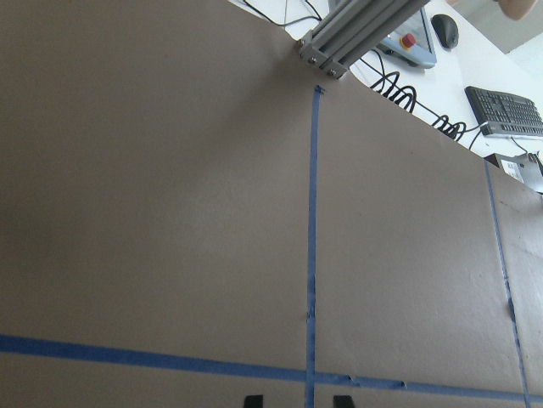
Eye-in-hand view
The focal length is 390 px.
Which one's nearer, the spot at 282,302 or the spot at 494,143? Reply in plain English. the spot at 282,302
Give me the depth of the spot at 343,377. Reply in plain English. I'd say 37.7 centimetres.
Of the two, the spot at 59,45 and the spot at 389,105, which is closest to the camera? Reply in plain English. The closer one is the spot at 59,45.
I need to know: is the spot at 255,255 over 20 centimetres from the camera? yes
